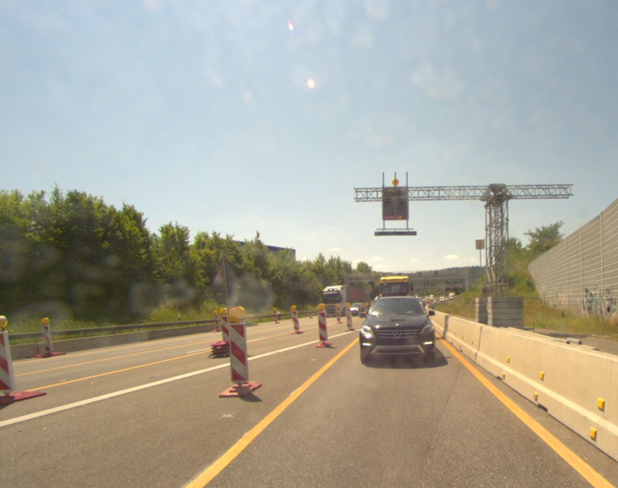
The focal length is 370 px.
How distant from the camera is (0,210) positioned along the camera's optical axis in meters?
31.9

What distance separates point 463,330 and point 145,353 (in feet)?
42.1

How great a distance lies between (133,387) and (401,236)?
43.2 ft

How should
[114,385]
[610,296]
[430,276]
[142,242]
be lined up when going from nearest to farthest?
[114,385] < [610,296] < [142,242] < [430,276]

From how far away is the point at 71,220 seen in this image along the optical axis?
118 feet

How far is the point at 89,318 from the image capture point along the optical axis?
31.9 m

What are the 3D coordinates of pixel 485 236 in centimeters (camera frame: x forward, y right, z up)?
(1703, 858, 44)

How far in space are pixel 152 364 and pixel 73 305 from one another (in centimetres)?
2418

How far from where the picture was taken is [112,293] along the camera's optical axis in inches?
1459

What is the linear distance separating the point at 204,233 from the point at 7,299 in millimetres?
27406

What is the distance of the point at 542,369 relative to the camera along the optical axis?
4.41 m

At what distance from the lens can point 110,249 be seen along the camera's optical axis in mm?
38969

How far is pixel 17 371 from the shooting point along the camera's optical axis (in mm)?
13567

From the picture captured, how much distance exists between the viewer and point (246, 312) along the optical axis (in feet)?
157

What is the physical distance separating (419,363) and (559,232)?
175ft

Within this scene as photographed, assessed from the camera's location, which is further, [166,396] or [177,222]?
[177,222]

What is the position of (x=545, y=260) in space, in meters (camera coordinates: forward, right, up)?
(33.26, 23.36, -1.31)

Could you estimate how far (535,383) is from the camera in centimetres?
456

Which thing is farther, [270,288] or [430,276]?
[430,276]

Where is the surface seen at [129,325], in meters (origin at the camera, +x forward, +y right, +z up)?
(33.33, -13.84, -6.83)

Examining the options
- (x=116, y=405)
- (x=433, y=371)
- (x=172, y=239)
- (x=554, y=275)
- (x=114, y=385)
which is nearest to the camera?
(x=116, y=405)

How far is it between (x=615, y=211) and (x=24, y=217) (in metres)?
39.4

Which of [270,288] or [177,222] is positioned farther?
[270,288]
